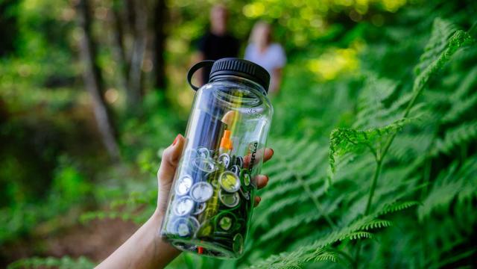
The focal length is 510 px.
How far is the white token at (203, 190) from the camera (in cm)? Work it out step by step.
Endpoints: (190, 192), (213, 192)
Actual size ≈ 2.3 cm
Apparent size = 213 - 190 = 23 px
Depth = focal length × actual size / apparent size = 510 × 2.3 / 23 = 51.0 cm
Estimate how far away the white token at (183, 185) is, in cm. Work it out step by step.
Endpoints: (187, 175), (181, 195)
Actual size ≈ 2.2 cm
Apparent size = √((187 - 181)² + (195 - 175)²) = 21 px
Depth = focal length × actual size / apparent size = 510 × 2.2 / 21 = 53.4 cm
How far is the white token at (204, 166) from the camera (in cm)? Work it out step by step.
Endpoints: (194, 164), (214, 165)
Actual size ≈ 2.1 cm
Apparent size = √((214 - 194)² + (165 - 164)²) = 20 px
Depth = focal length × actual size / apparent size = 510 × 2.1 / 20 = 53.5 cm
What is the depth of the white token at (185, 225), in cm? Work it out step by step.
Endpoints: (172, 227), (198, 227)
Actual size ≈ 2.5 cm
Apparent size = 198 - 172 = 26 px
Depth = focal length × actual size / apparent size = 510 × 2.5 / 26 = 49.0 cm
